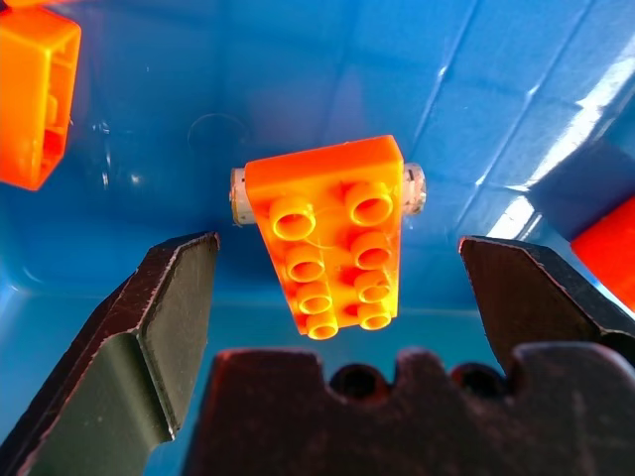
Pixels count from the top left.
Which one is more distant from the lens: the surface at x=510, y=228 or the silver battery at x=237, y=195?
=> surface at x=510, y=228
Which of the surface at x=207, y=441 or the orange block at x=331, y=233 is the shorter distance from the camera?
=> surface at x=207, y=441
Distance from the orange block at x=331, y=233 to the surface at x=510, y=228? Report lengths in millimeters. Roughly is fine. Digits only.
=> 77
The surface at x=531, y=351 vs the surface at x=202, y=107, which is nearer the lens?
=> surface at x=531, y=351
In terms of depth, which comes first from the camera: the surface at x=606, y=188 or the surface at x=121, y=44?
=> surface at x=121, y=44
